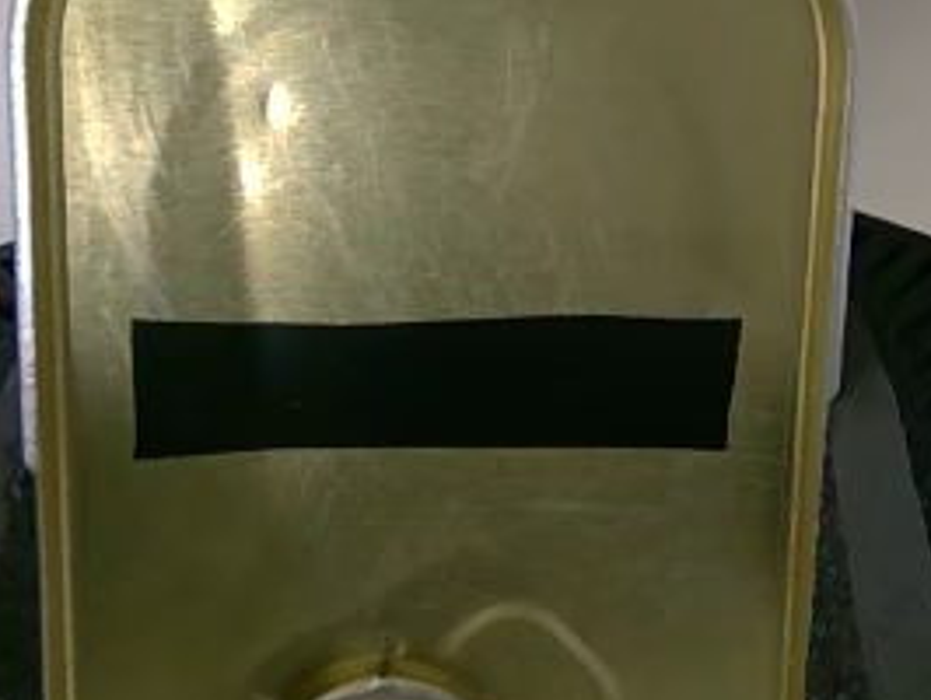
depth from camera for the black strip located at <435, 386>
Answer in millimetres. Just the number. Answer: 93
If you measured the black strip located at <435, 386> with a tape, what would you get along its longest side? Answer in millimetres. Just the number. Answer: 40
